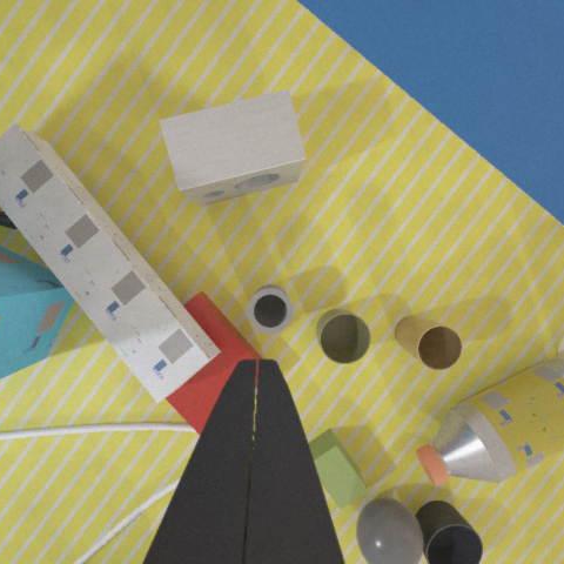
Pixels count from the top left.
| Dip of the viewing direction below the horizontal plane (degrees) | 85° |
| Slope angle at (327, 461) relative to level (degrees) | 1° |
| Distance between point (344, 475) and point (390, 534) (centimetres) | 5.5 cm |
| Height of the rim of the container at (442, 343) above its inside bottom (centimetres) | 5.0 cm |
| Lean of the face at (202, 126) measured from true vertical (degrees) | 90° |
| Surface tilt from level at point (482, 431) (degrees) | 46° |
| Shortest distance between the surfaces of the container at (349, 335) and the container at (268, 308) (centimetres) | 2.6 cm |
